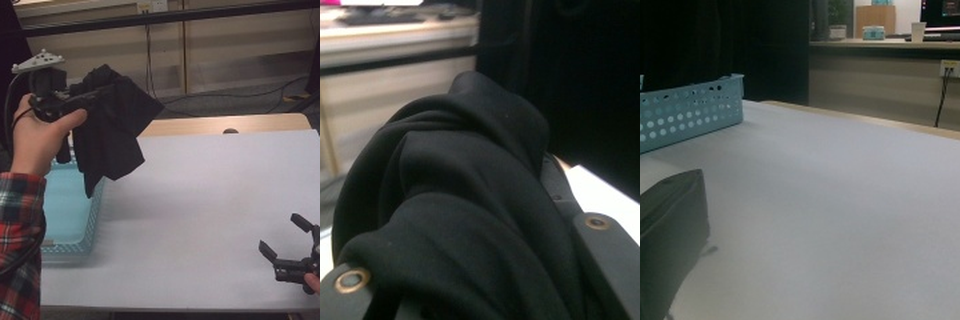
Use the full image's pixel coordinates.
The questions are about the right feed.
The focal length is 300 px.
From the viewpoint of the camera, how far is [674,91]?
44.8cm

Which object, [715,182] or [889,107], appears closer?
[715,182]

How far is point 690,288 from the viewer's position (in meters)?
0.211

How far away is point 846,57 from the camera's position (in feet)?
5.410

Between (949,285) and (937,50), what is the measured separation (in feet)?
4.601

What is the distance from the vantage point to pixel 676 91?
1.481 ft

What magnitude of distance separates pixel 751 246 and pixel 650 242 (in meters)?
0.189

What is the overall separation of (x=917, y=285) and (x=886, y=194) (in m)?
0.118

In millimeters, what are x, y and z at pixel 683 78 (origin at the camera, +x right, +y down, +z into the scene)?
(-170, -120, 456)

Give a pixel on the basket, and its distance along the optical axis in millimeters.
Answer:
[640, 118], 425 millimeters

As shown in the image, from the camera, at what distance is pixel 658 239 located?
0.224ft

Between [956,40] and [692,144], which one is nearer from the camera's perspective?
[692,144]

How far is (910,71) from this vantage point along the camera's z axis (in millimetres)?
1460

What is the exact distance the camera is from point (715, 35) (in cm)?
47.2

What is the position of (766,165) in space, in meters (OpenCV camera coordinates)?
(-0.041, 0.007, 0.383)

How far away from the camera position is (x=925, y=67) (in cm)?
140.9

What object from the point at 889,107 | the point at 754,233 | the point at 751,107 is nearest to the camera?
the point at 754,233

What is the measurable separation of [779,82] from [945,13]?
1007 millimetres
